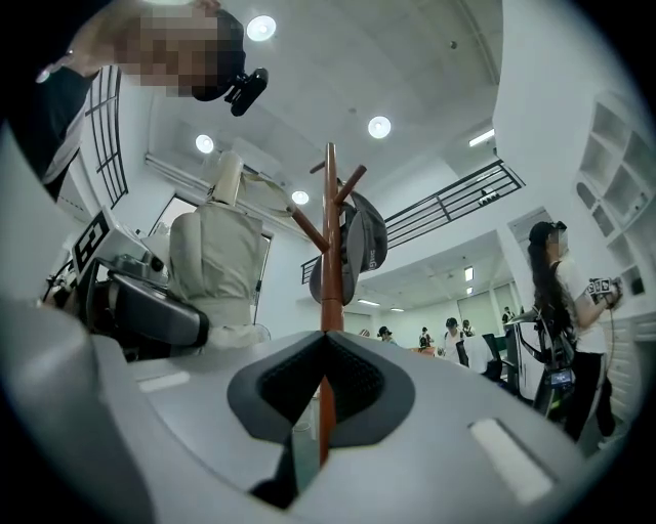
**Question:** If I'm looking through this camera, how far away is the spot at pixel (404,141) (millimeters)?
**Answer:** 3035 mm

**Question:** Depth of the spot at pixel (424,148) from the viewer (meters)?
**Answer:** 3.043 m

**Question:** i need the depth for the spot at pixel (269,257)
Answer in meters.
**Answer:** 4.491 m

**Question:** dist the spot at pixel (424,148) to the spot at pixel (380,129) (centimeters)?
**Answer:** 136.0 cm

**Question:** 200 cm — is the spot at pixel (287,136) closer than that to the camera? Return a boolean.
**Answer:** false

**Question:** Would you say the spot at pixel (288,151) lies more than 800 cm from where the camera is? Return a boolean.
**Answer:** false

